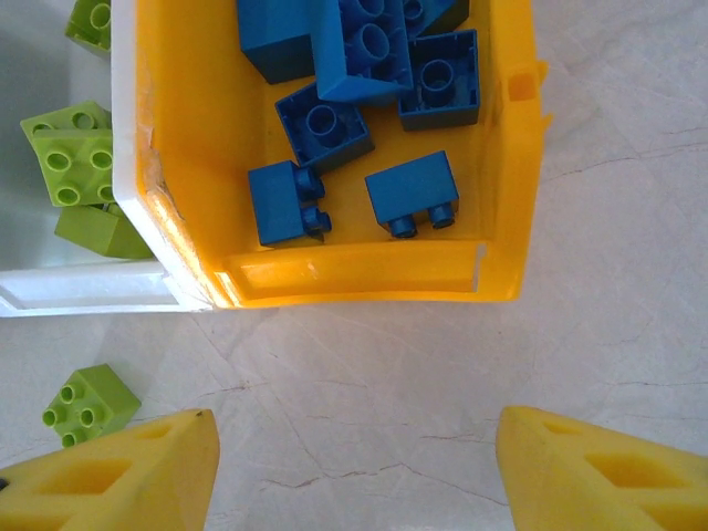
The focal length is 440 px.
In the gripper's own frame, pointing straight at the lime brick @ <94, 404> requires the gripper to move down.
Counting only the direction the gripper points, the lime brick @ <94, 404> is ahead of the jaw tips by 3.5 inches.
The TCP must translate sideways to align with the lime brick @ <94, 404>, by 4.9 inches to the left.
